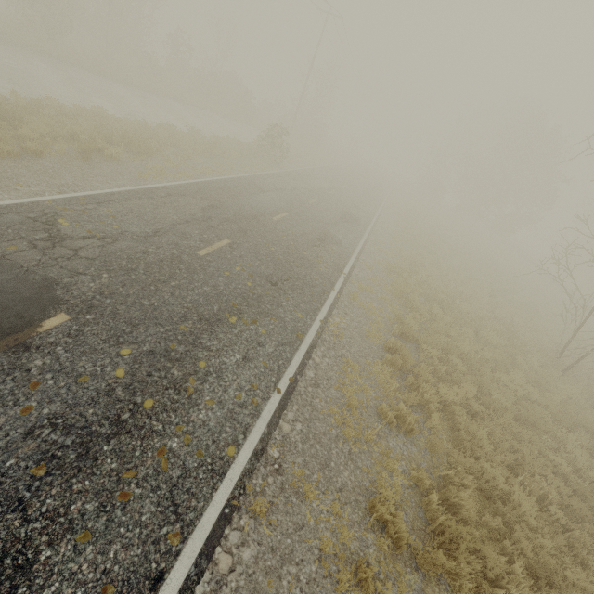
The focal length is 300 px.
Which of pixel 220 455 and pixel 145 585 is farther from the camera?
pixel 220 455

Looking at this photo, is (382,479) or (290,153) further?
(290,153)

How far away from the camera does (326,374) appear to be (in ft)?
22.2

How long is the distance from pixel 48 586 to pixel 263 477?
2.45m

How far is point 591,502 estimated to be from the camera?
6.65 m

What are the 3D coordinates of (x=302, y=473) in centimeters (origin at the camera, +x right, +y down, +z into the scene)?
(8, 277, 466)

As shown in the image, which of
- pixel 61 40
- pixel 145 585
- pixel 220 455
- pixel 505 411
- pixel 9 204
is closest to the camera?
pixel 145 585

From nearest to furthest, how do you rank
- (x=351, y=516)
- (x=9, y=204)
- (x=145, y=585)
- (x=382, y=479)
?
(x=145, y=585) < (x=351, y=516) < (x=382, y=479) < (x=9, y=204)

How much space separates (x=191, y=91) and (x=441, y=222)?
30.4 meters

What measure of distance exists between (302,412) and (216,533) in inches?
94.4

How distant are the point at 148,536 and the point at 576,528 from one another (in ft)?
27.3

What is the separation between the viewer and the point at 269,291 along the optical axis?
798 centimetres

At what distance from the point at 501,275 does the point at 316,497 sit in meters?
24.5

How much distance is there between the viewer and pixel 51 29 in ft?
68.5

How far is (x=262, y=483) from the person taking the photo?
430 centimetres

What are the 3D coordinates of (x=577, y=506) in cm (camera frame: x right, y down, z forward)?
(604, 450, 639)

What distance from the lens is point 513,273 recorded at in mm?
26688

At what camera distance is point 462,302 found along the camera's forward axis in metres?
14.5

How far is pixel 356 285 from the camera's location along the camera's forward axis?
36.8 ft

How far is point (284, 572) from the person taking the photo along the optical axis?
12.1 feet

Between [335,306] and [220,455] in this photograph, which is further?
[335,306]
